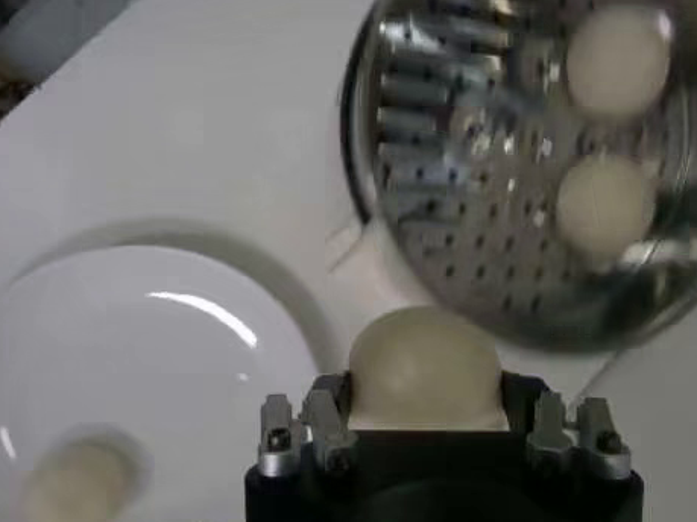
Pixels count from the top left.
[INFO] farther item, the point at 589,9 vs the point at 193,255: the point at 193,255
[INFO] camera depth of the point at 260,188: 0.48 m
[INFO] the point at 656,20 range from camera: 0.34 m
